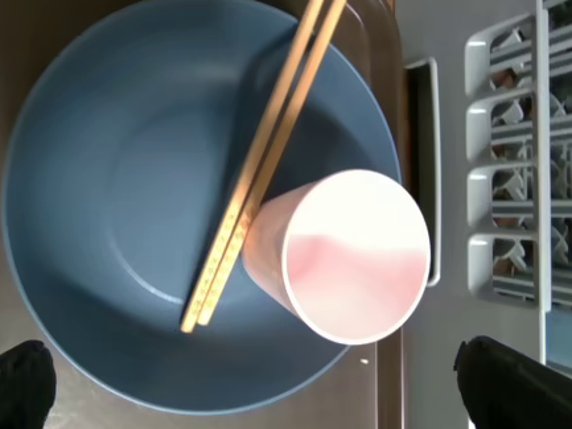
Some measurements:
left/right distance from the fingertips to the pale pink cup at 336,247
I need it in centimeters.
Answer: Right: 4.7 centimeters
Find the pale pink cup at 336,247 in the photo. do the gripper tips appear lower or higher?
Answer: Lower
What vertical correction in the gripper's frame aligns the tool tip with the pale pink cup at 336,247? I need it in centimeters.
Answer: Down: 5.3 centimeters
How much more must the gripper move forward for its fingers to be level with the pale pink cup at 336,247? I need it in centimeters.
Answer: 13.7 centimeters
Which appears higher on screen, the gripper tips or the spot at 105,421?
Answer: The gripper tips
